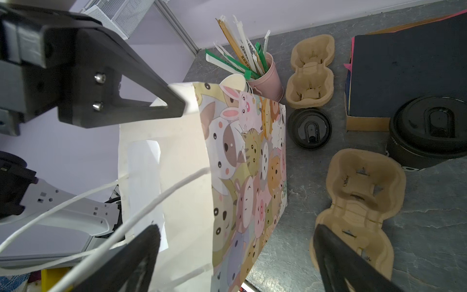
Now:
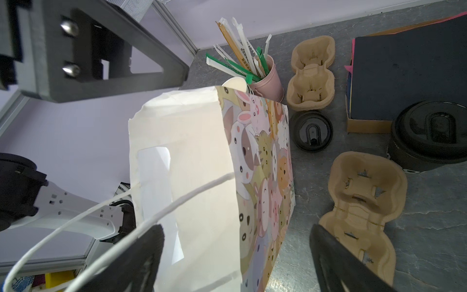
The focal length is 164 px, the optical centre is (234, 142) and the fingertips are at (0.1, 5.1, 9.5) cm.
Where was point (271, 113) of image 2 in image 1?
[266, 112]
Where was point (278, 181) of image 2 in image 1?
[267, 180]
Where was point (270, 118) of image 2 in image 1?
[264, 116]
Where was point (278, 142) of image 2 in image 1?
[272, 141]
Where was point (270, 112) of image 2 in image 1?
[265, 111]
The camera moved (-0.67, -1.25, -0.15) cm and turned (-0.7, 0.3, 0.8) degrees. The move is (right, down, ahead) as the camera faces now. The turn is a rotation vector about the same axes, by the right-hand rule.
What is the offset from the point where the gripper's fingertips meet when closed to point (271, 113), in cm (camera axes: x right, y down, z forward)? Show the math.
In image 1: (266, 112)
Lens distortion: small
Without the rotation = (266, 112) rotated by (0.7, -0.3, -0.8) degrees = (265, 110)
Shift in x = 265 - 271 = -6 px, too small to triangulate
Estimated depth ≈ 21.4 cm
Right of the camera ≈ 4.9 cm
Down from the camera ≈ -3.5 cm
From the fingertips = (right, down, depth) - fingertips = (4.9, -3.5, 21.4) - (0.1, 5.1, 9.5) = (4.8, -8.6, 11.9) cm
Between the fingers? no
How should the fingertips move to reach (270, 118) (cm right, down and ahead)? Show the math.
In image 1: (264, 116)
Lens distortion: small, but non-square pixels can throw off triangulation
Estimated depth ≈ 20.9 cm
Right of the camera ≈ 4.6 cm
Down from the camera ≈ -2.9 cm
From the fingertips = (right, down, depth) - fingertips = (4.6, -2.9, 20.9) - (0.1, 5.1, 9.5) = (4.5, -8.0, 11.4) cm
Between the fingers? no
